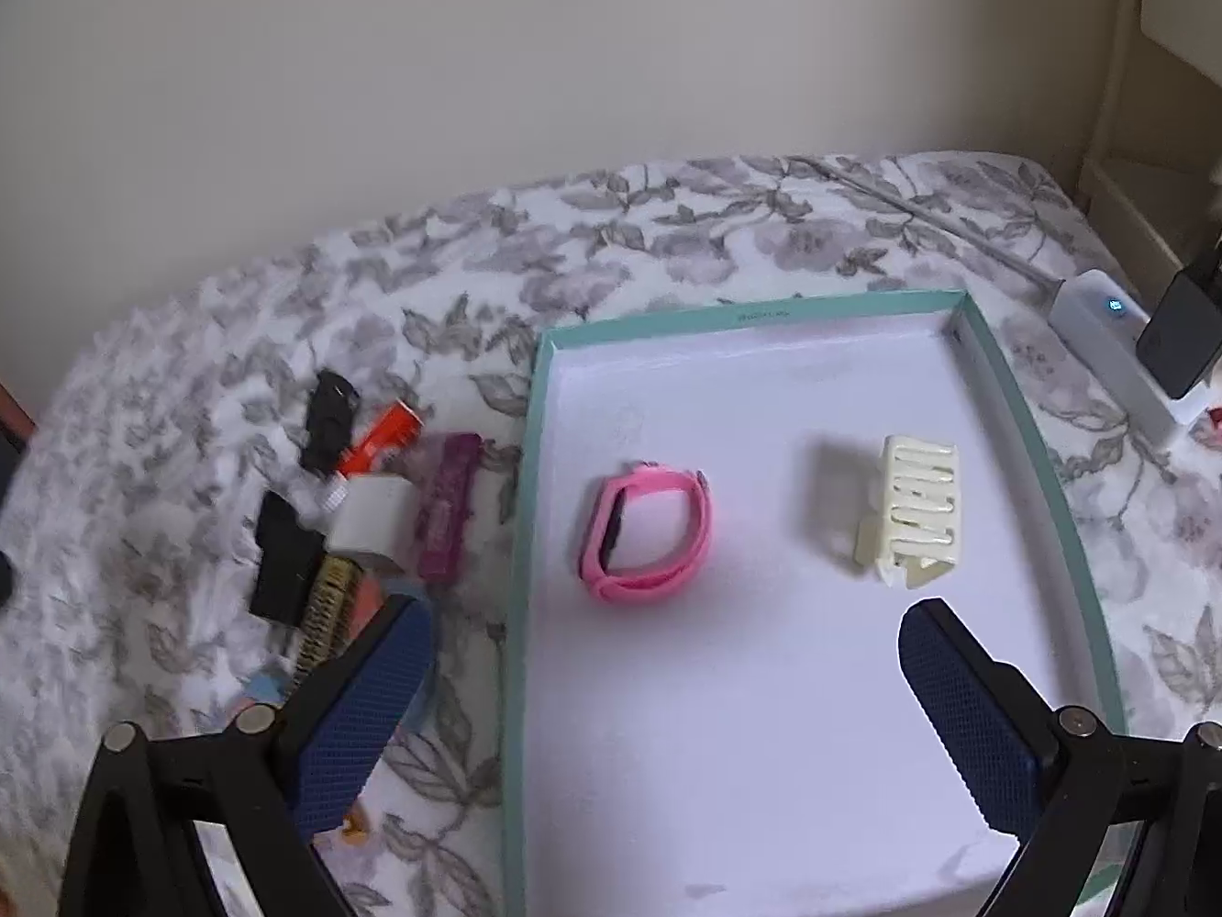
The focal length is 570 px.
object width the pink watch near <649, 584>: 5 centimeters
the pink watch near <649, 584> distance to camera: 22 centimeters
